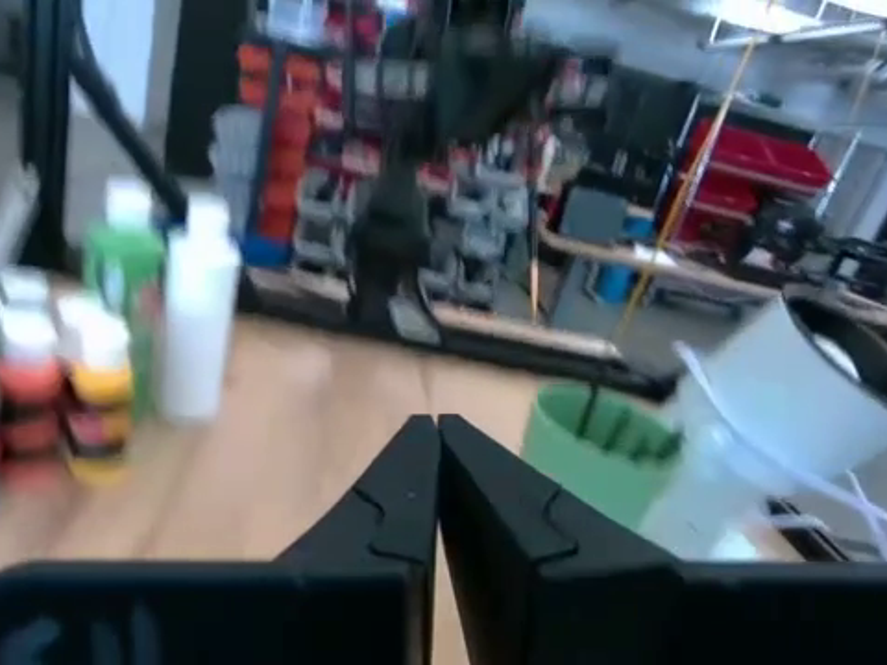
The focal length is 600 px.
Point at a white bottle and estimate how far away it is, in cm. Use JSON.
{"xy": [206, 255], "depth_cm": 40.4}
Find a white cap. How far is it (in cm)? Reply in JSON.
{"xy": [126, 193], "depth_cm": 39.0}
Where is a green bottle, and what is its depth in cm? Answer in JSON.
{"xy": [122, 248], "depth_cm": 38.7}
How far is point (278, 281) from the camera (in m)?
0.746
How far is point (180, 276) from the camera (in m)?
0.408
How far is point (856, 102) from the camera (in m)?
4.110
